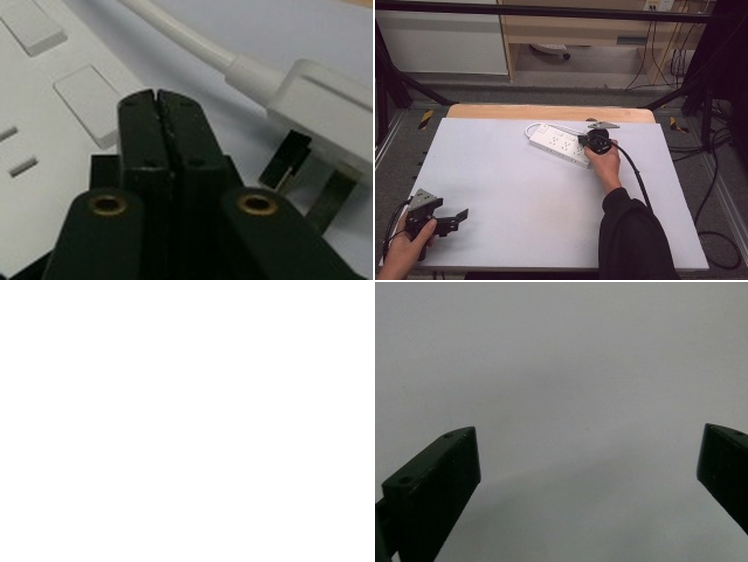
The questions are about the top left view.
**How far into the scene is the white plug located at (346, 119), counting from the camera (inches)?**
~4.6 in

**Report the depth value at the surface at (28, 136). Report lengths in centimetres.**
~12.2 cm

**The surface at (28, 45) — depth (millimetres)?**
~140 mm

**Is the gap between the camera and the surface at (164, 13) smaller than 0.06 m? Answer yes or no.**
no

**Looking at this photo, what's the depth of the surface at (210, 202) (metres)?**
~0.079 m

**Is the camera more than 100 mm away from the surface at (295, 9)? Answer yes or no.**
yes

